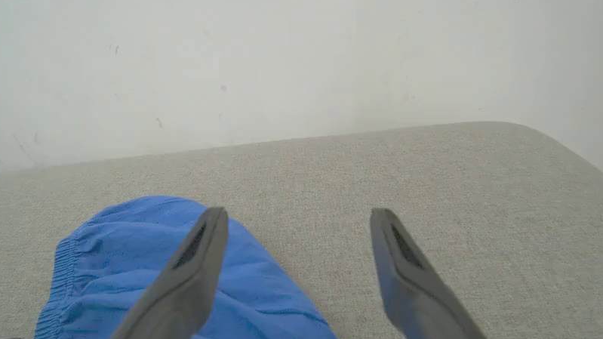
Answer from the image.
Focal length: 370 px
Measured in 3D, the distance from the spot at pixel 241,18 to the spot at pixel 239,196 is 31.9 cm.
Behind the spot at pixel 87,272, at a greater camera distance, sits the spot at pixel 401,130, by 25.9 cm.
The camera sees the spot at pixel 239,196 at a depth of 37.3 cm.
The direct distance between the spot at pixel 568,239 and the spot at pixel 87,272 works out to 35.9 cm.
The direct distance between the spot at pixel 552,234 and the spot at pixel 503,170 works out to 10.3 cm.
